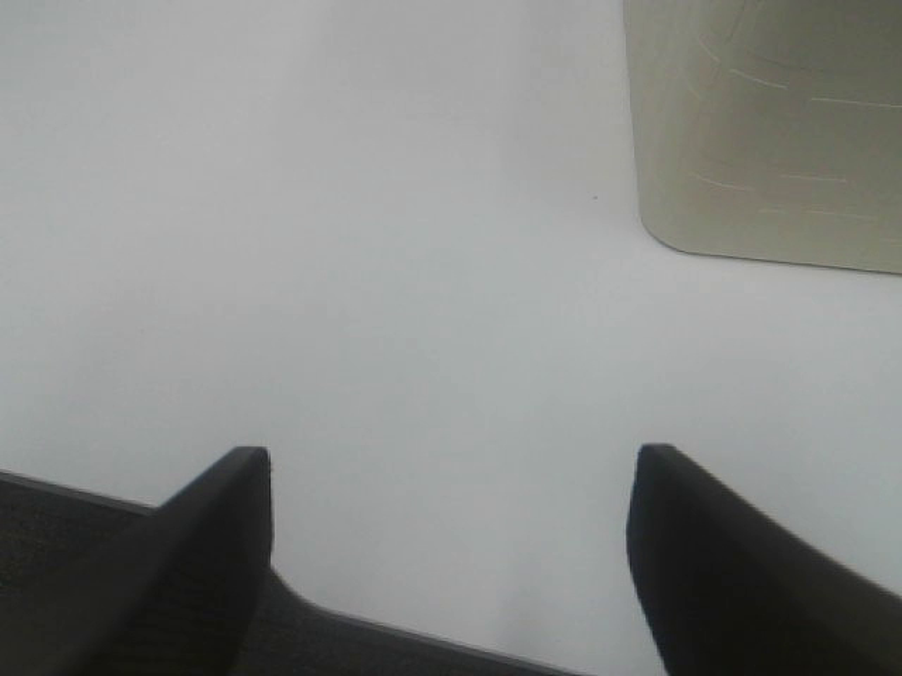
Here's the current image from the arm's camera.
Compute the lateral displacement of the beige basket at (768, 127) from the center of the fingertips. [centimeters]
15.8 centimeters to the right

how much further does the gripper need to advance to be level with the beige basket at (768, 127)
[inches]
9.8 inches

